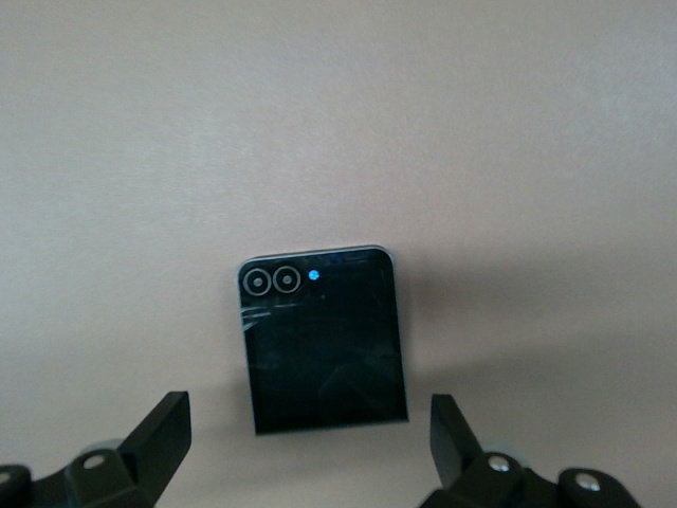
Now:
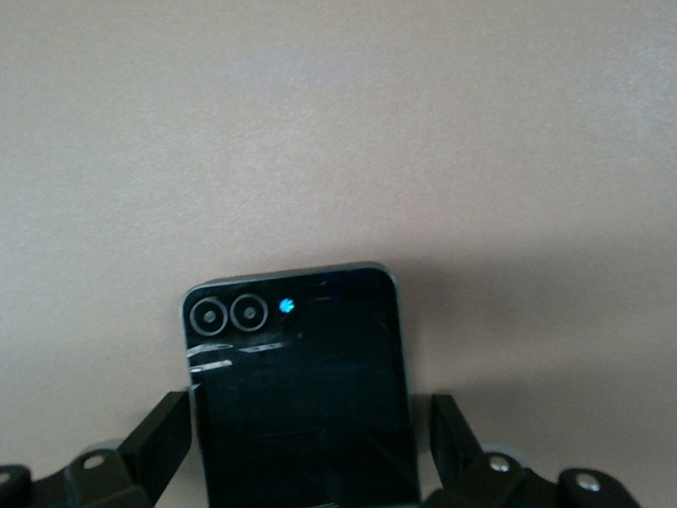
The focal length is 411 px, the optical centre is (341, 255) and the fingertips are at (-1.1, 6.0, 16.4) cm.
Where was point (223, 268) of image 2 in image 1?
[264, 248]
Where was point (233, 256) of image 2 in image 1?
[271, 240]
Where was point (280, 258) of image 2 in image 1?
[307, 242]
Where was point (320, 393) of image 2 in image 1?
[338, 340]
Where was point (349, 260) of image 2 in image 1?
[359, 244]
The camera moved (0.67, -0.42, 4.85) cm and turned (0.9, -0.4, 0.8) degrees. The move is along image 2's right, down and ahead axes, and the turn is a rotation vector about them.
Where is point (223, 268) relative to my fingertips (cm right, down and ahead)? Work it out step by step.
Match in image 1: (264, 248)
Lens distortion: small
With the camera's turn undone = (264, 248) rotated by (-0.9, 0.4, -0.8) degrees = (267, 256)
Disparity in x = 267 - 223 = 44 px
Pixels from centre = 267 - 341 = -74 px
Depth = (focal length * move right - pixels from centre * move ahead) / disparity = (411 * 0.67 - (-74) * 4.85) / 44 = (275.37 - (-358.9)) / 44 = 634.27 / 44 = 14.4 cm
Right of the camera = (x - centre x) * depth / focal length = (223 - 341) * 14.4 / 411 = -4.1 cm
Down from the camera = (y - centre y) * depth / focal length = (268 - 255) * 14.4 / 411 = 0.5 cm
From the fingertips = (right, down, depth) - fingertips = (-4.1, 0.5, 14.4) - (-1.1, 6.0, 16.4) = (-3.0, -5.5, -2.0) cm
Between the fingers? no
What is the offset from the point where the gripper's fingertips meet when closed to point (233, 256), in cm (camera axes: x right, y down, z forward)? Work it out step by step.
Match in image 1: (271, 240)
Lens distortion: small
With the camera's turn undone = (271, 240) rotated by (-0.9, 0.4, -0.8) degrees = (274, 247)
Disparity in x = 274 - 233 = 41 px
Pixels from centre = 274 - 341 = -67 px
Depth = (focal length * move right - pixels from centre * move ahead) / disparity = (411 * 0.67 - (-67) * 4.85) / 41 = (275.37 - (-324.95)) / 41 = 600.32 / 41 = 14.6 cm
Right of the camera = (x - centre x) * depth / focal length = (233 - 341) * 14.6 / 411 = -3.8 cm
Down from the camera = (y - centre y) * depth / focal length = (256 - 255) * 14.6 / 411 = 0.0 cm
From the fingertips = (right, down, depth) - fingertips = (-3.8, 0.0, 14.6) - (-1.1, 6.0, 16.4) = (-2.7, -6.0, -1.8) cm
Between the fingers? no
